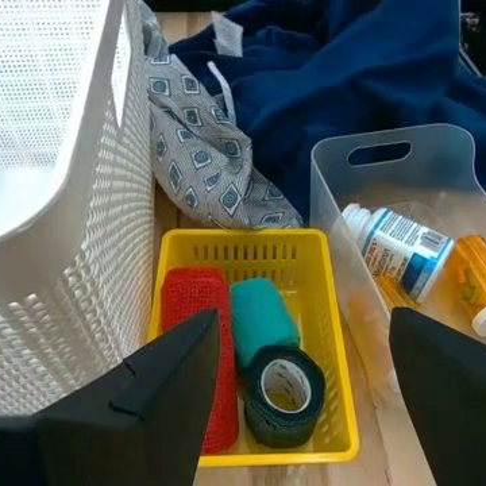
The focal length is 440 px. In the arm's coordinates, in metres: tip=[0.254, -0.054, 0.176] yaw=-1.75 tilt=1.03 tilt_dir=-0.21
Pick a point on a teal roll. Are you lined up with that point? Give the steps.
Teal roll: pixel (265, 315)
Where the gripper would land if lowered vertically: (275, 465)
Error right in the picture ~ -0.005 m
Error up in the picture ~ 0.091 m
Picture right, in the arm's axes = (cos(yaw), sin(yaw)) = (cos(-1.75), sin(-1.75)) = (-0.178, -0.984)
Picture up, in the arm's axes = (-sin(yaw), cos(yaw)) = (0.984, -0.178)
Move = error right * picture right + error up * picture up = -0.005 * (-0.178, -0.984) + 0.091 * (0.984, -0.178) = (0.090, -0.011) m
Target = tip + move = (0.254, -0.054) + (0.090, -0.011) = (0.344, -0.065) m
Length of the move = sqrt(0.090**2 + (-0.011)**2) = 0.091 m
Lined up (within 0.02 m)? 0.091 >= 0.02, so no
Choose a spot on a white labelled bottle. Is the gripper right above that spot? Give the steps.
White labelled bottle: pixel (405, 253)
Where the gripper would land if lowered vertically: (275, 465)
Error right in the picture ~ 0.097 m
Error up in the picture ~ 0.145 m
Picture right, in the arm's axes = (cos(yaw), sin(yaw)) = (cos(-1.75), sin(-1.75)) = (-0.178, -0.984)
Picture up, in the arm's axes = (-sin(yaw), cos(yaw)) = (0.984, -0.178)
Move = error right * picture right + error up * picture up = 0.097 * (-0.178, -0.984) + 0.145 * (0.984, -0.178) = (0.125, -0.121) m
Target = tip + move = (0.254, -0.054) + (0.125, -0.121) = (0.379, -0.175) m
Length of the move = sqrt(0.125**2 + (-0.121)**2) = 0.174 m
Lined up (within 0.02 m)? 0.174 >= 0.02, so no
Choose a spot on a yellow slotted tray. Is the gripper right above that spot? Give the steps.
Yellow slotted tray: pixel (321, 354)
Where the gripper would land if lowered vertically: (275, 465)
Error right in the picture ~ 0.031 m
Error up in the picture ~ 0.070 m
Picture right, in the arm's axes = (cos(yaw), sin(yaw)) = (cos(-1.75), sin(-1.75)) = (-0.178, -0.984)
Picture up, in the arm's axes = (-sin(yaw), cos(yaw)) = (0.984, -0.178)
Move = error right * picture right + error up * picture up = 0.031 * (-0.178, -0.984) + 0.070 * (0.984, -0.178) = (0.063, -0.043) m
Target = tip + move = (0.254, -0.054) + (0.063, -0.043) = (0.317, -0.097) m
Length of the move = sqrt(0.063**2 + (-0.043)**2) = 0.076 m
Lined up (within 0.02 m)? 0.076 >= 0.02, so no
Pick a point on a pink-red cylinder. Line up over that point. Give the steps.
Pink-red cylinder: pixel (226, 392)
Where the gripper would land if lowered vertically: (275, 465)
Error right in the picture ~ -0.027 m
Error up in the picture ~ 0.038 m
Picture right, in the arm's axes = (cos(yaw), sin(yaw)) = (cos(-1.75), sin(-1.75)) = (-0.178, -0.984)
Picture up, in the arm's axes = (-sin(yaw), cos(yaw)) = (0.984, -0.178)
Move = error right * picture right + error up * picture up = -0.027 * (-0.178, -0.984) + 0.038 * (0.984, -0.178) = (0.042, 0.020) m
Target = tip + move = (0.254, -0.054) + (0.042, 0.020) = (0.296, -0.034) m
Length of the move = sqrt(0.042**2 + 0.020**2) = 0.047 m
Lined up already (within 0.02 m)? 0.047 >= 0.02, so no
